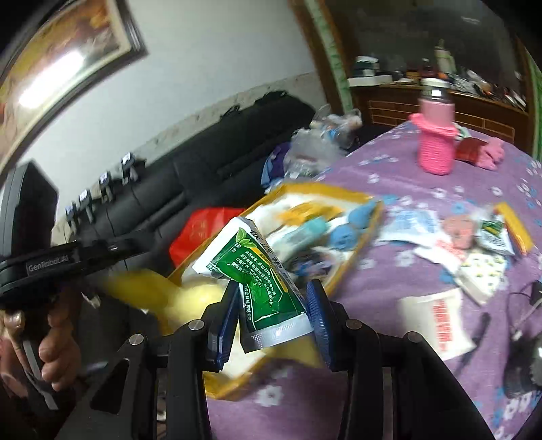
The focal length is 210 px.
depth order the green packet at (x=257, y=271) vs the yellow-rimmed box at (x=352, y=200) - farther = yellow-rimmed box
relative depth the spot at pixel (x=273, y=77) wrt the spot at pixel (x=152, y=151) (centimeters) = 22.1
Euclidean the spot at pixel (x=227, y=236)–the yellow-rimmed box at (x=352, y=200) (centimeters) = 25.4
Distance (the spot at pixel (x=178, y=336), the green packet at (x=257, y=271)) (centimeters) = 5.6
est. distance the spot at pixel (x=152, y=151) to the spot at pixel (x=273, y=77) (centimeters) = 100.8
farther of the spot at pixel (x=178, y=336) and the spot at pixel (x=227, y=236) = spot at pixel (x=227, y=236)
